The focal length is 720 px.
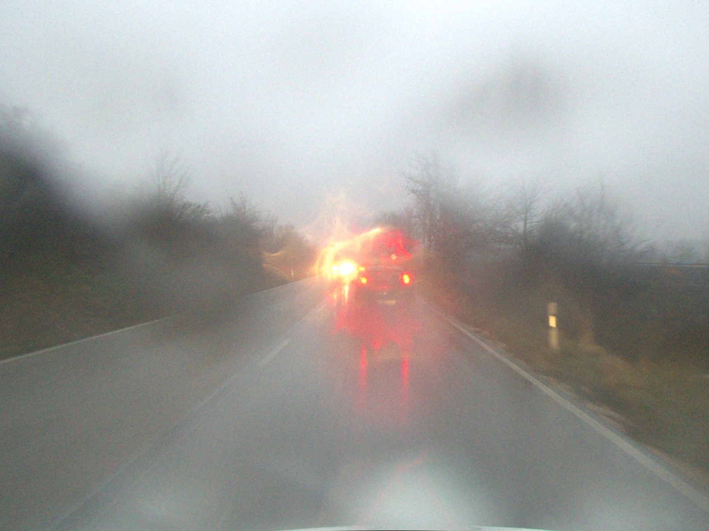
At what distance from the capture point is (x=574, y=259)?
20.3 meters

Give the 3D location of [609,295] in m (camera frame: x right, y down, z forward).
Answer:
(6.29, 0.70, 17.37)

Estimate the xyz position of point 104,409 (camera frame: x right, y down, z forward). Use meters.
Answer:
(-2.63, 1.44, 7.69)

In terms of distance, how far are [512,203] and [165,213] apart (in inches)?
680

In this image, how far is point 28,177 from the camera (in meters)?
23.9

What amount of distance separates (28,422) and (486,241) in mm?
38535

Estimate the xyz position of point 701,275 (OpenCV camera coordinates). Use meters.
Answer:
(6.88, 0.19, 13.88)

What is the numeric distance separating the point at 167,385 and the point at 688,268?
39.3 ft

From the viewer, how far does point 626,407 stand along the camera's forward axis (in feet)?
25.5

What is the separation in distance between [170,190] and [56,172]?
12.6 meters

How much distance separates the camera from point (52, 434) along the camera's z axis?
21.4 feet

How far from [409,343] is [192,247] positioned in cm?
2737

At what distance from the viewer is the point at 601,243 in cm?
1917

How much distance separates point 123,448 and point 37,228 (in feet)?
61.4

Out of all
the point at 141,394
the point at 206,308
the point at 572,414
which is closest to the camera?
the point at 572,414

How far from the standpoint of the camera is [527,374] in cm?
998

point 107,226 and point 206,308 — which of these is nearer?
point 206,308

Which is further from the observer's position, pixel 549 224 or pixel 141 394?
pixel 549 224

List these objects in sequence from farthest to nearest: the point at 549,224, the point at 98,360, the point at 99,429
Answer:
the point at 549,224 → the point at 98,360 → the point at 99,429

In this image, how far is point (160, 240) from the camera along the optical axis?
120 ft

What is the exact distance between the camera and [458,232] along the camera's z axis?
45661 mm

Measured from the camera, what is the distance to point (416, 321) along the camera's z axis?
1860cm

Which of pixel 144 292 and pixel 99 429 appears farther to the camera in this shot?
pixel 144 292
